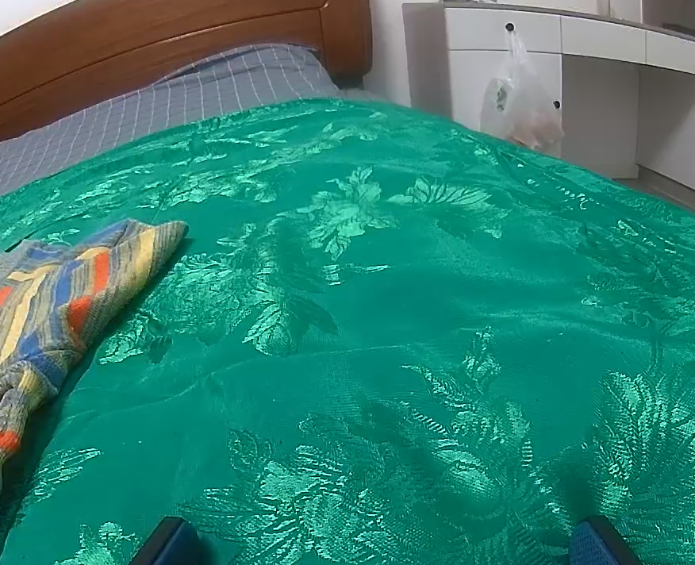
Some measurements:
How far does the surface at (x=218, y=101) lie from the point of view of this shot? Use a full sentence.

The camera sees the surface at (x=218, y=101) at a depth of 1.26 m.

Say the depth of the surface at (x=336, y=169). Use a full sentence.

The surface at (x=336, y=169) sits 0.34 m from the camera.

Can you see whether the surface at (x=100, y=96) or the surface at (x=585, y=555) is farther from the camera? Use a full sentence.

For the surface at (x=100, y=96) versus the surface at (x=585, y=555), the deeper object is the surface at (x=100, y=96).

How much distance separates the camera from the surface at (x=502, y=121)? Use a full sentence.

The surface at (x=502, y=121) has a depth from the camera of 1.44 m.

Depth reading at the surface at (x=78, y=34)? Use a full sentence.

As far as I can tell, the surface at (x=78, y=34) is 1.46 m from the camera.

How far is the surface at (x=21, y=201) from where the picture was taken? Use a full sentence.

The estimated depth of the surface at (x=21, y=201) from the camera is 0.62 m.

How far is the surface at (x=502, y=121) away from the surface at (x=336, y=169)? Use a full sentence.

As the crow flies, the surface at (x=502, y=121) to the surface at (x=336, y=169) is 1.29 m.

